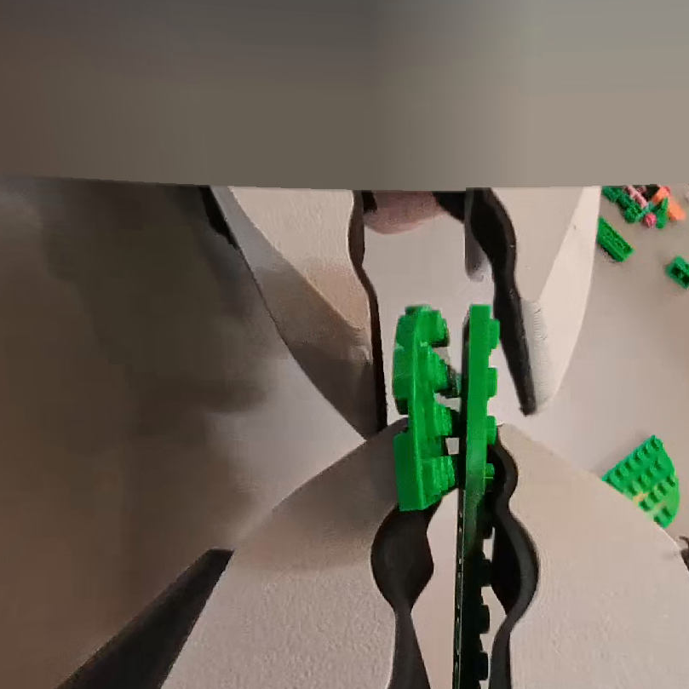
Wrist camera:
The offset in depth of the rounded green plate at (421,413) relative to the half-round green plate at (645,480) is -16 centimetres.
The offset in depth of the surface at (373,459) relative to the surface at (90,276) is -11 centimetres.
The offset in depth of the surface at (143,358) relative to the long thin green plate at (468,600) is 11 centimetres.
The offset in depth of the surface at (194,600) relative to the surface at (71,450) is -10 centimetres.
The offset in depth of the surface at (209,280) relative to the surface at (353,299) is 11 centimetres.
